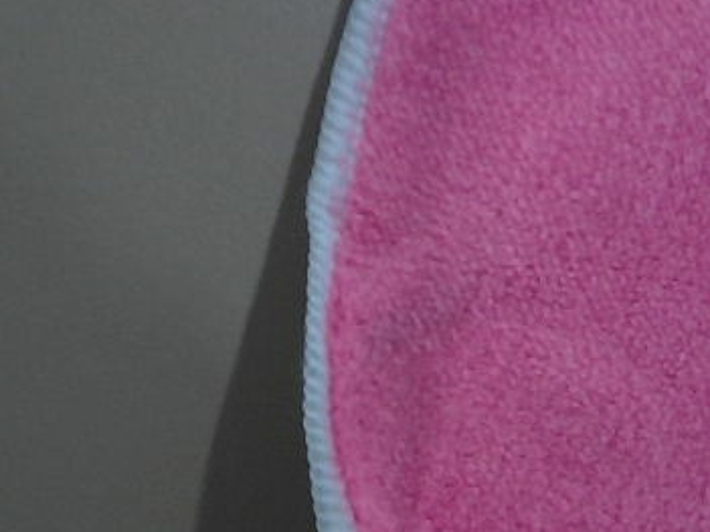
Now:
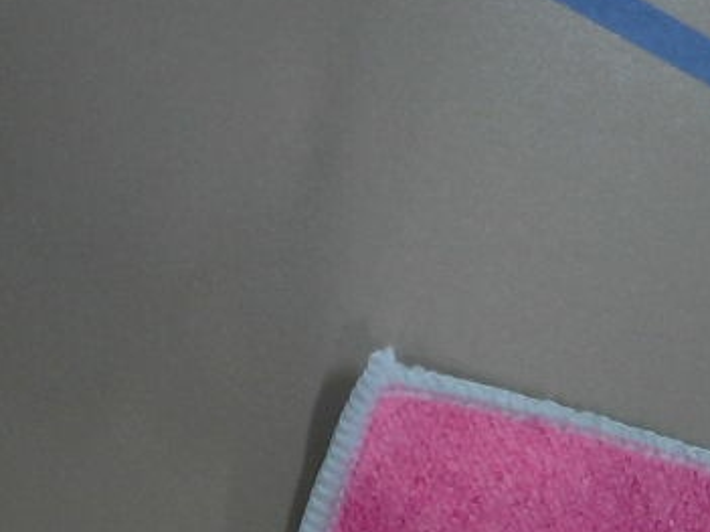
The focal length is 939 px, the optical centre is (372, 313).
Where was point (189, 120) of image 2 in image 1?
out of view
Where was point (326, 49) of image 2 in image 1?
out of view
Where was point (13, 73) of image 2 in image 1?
out of view
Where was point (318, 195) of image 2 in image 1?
out of view
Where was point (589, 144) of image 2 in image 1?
out of view
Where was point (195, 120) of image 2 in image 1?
out of view
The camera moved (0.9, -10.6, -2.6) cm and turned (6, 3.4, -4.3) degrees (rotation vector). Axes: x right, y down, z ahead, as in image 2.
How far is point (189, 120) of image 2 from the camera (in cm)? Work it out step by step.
In image 1: out of view, so can't triangulate
Depth by eye ≈ 18.5 cm
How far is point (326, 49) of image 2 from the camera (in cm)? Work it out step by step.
In image 1: out of view, so can't triangulate
Depth by eye ≈ 19.3 cm
